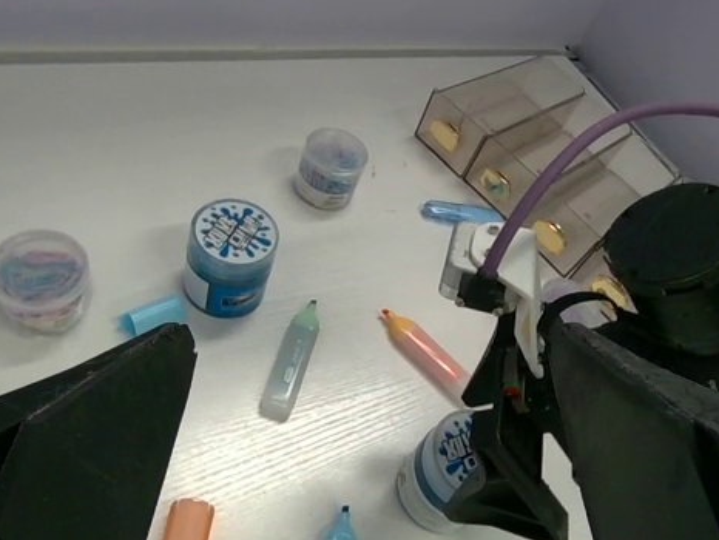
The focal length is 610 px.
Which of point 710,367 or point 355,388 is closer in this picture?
point 710,367

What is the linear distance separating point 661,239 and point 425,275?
12.33 inches

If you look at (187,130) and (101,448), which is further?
(187,130)

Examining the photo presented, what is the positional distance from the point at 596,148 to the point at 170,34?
1.768 ft

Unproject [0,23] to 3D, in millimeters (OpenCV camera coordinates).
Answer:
(-338, -232, 582)

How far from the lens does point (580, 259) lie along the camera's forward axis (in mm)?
585

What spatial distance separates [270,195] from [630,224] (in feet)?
1.191

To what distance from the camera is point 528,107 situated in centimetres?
73.5

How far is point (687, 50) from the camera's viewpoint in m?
0.810

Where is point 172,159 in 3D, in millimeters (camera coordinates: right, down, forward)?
(-169, -100, 554)

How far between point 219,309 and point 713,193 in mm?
337

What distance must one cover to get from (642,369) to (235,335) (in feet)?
1.278

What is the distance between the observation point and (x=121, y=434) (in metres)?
0.116

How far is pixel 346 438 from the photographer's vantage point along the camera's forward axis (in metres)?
0.439

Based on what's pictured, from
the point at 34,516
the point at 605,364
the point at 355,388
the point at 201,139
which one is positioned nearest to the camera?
the point at 34,516

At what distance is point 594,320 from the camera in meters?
0.304

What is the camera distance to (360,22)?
755 millimetres

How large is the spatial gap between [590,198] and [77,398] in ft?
2.273

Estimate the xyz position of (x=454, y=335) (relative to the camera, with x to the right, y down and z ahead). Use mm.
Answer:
(84, 57, 526)

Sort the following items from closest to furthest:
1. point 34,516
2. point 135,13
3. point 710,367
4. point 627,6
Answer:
point 34,516, point 710,367, point 135,13, point 627,6

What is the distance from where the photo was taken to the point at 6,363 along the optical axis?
15.92 inches

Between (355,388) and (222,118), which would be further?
(222,118)

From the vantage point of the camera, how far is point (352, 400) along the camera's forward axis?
0.460m
